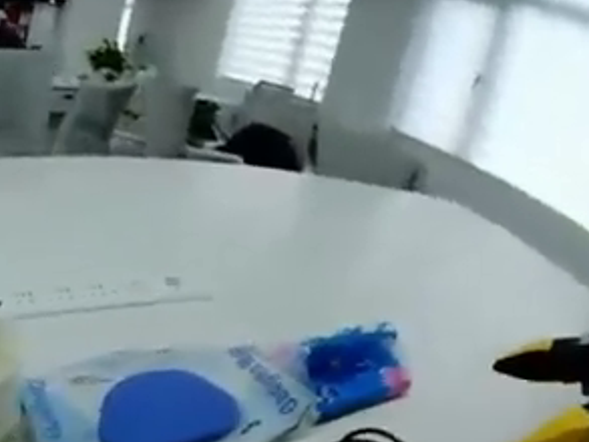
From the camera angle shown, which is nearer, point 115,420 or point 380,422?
point 115,420

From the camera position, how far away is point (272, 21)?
4.141 m

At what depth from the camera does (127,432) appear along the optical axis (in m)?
0.244

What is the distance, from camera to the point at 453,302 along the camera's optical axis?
654 millimetres

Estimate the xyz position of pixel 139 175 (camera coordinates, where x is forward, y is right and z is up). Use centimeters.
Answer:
(81.6, -30.5, 9.8)

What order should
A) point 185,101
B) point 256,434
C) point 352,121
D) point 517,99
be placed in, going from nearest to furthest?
point 256,434 → point 185,101 → point 517,99 → point 352,121

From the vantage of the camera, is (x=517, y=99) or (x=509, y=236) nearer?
(x=509, y=236)

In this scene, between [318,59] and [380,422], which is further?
[318,59]

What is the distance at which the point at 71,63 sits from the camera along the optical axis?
483.1 centimetres

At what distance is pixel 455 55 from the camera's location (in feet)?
8.429

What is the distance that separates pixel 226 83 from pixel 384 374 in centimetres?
474.4

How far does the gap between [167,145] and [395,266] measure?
1526 mm

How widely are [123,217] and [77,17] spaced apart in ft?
18.157

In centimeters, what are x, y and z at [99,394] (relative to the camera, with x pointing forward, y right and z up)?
(26.8, -14.1, -12.2)

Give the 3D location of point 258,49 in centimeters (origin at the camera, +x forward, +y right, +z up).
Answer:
(431.1, -34.0, 185.5)

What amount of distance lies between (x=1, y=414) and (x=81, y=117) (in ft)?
5.584

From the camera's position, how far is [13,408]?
18.5 centimetres

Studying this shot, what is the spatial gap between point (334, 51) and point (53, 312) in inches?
139.13

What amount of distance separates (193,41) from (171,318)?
568.2cm

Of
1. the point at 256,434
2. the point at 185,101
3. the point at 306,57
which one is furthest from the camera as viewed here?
the point at 306,57

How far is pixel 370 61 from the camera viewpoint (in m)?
3.153

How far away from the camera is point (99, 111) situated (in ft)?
5.400

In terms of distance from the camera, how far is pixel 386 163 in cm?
233.7
